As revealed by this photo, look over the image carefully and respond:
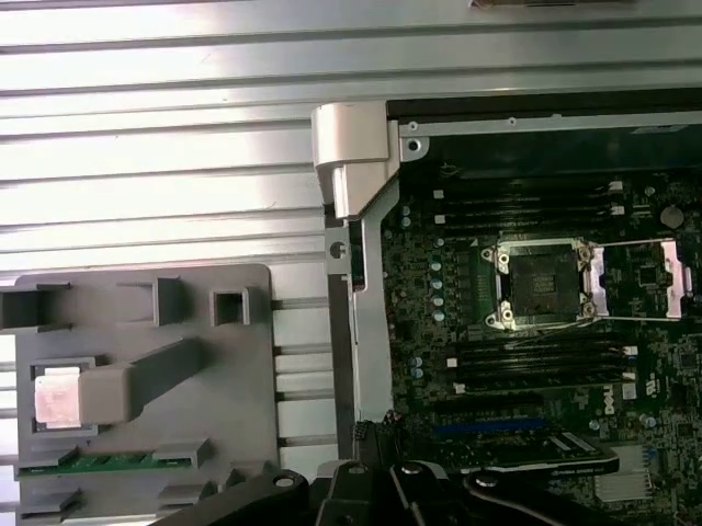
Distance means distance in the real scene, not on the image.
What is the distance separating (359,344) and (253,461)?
0.221m

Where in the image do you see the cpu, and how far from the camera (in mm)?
(58, 397), 350 mm

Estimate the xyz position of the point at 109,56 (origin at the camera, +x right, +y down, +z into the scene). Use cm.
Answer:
(-21.3, -18.9, 38.1)

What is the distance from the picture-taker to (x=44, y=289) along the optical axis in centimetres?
35.3

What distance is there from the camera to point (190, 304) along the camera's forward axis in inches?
14.61

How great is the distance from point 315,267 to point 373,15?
0.231 m

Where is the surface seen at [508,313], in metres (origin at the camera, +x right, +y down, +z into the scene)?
(0.132, 0.037, 0.360)

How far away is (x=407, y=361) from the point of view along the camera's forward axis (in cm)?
36.0

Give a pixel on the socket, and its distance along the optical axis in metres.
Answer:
[541, 282], 0.362 metres

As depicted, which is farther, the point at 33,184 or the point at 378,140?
the point at 33,184

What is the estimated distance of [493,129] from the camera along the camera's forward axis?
0.215 m

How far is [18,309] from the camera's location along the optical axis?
0.345m

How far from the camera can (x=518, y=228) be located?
36.4 centimetres

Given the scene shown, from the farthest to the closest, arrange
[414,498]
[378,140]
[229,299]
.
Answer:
[229,299] → [378,140] → [414,498]

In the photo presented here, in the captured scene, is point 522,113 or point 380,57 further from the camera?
point 380,57

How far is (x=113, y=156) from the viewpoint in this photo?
14.91 inches

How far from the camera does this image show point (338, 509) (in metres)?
0.089

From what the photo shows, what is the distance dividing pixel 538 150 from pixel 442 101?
9.3 cm

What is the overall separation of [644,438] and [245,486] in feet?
1.276
